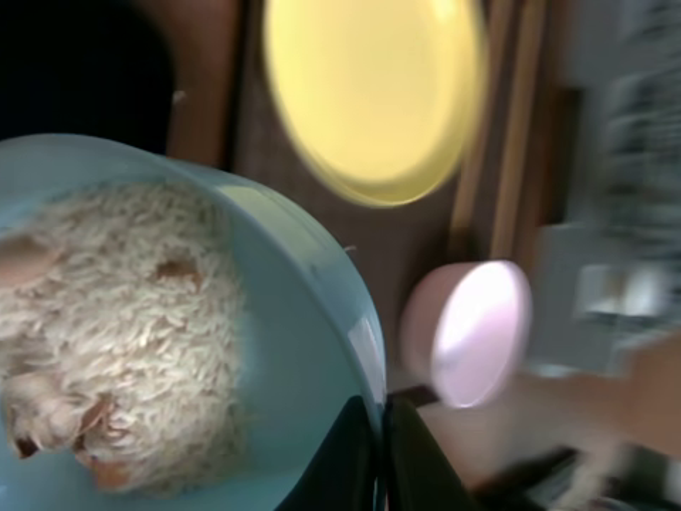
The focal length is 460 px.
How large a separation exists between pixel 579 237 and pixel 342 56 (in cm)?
31.9

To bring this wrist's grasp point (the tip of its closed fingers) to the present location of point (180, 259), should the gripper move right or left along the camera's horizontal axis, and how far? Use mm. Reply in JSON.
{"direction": "left", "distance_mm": 50}

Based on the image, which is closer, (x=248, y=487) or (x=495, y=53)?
(x=248, y=487)

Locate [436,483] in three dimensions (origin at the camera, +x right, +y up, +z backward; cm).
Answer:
(1.3, -3.0, -6.0)

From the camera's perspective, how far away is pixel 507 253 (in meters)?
0.45

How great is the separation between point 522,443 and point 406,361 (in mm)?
285

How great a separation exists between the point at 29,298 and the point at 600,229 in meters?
0.47

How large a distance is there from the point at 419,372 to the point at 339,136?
0.609ft

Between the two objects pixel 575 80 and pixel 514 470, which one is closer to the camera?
pixel 575 80

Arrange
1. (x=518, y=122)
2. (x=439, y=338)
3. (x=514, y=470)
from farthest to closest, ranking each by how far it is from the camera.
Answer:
(x=514, y=470), (x=518, y=122), (x=439, y=338)

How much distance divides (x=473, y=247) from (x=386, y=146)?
0.468 ft

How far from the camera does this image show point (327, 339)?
0.12m

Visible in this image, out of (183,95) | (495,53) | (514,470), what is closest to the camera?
(183,95)

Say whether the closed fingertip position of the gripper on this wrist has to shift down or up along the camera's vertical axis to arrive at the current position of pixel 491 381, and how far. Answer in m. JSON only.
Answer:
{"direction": "down", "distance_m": 0.073}

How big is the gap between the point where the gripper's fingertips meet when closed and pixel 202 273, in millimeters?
65

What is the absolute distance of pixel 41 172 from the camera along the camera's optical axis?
0.385ft

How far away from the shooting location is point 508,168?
42.9cm

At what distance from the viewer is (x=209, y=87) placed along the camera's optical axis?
243 mm

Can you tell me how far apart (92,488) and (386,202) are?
0.23 m

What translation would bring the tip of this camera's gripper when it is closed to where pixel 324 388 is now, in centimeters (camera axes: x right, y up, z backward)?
(-1.0, -0.2, -3.1)

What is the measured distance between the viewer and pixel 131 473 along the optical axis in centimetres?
13.5

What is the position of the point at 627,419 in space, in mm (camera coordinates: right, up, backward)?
(540, -308, -821)

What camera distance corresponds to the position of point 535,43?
42.2 centimetres

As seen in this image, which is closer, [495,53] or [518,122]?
[495,53]

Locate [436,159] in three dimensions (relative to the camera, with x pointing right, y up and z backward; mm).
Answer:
(73, 72, -344)

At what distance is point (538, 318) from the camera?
49.3 cm

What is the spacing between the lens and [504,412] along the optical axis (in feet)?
1.65
